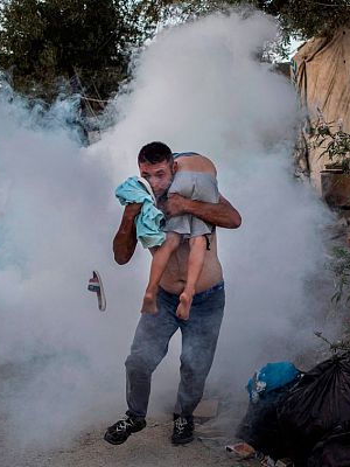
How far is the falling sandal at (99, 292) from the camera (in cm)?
402.9
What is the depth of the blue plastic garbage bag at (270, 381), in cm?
338.1
